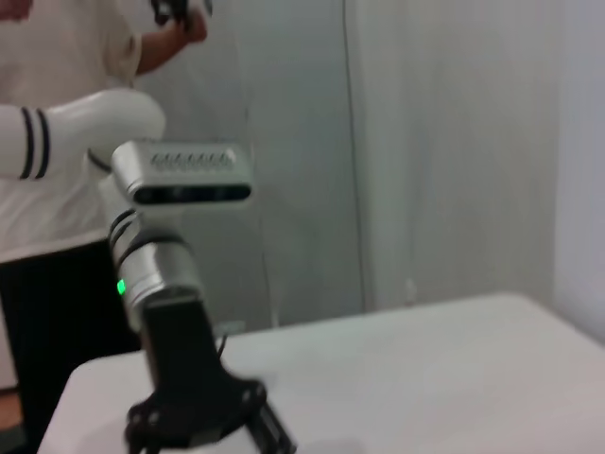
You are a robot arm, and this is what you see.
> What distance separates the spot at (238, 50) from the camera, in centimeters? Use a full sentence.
The z-distance from the camera to the spot at (238, 50) is 180.2 centimeters.
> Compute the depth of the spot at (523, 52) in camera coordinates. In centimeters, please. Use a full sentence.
The camera is separated from the spot at (523, 52) by 91.8 centimeters.
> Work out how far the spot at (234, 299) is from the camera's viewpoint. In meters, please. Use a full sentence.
Seen from the camera, the spot at (234, 299) lies at a depth of 2.016 meters.
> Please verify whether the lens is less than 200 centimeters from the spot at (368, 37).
Yes
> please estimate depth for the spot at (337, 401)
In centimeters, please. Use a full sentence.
From the lens, the spot at (337, 401) is about 57.9 centimeters away.
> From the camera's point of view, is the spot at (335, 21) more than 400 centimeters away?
No
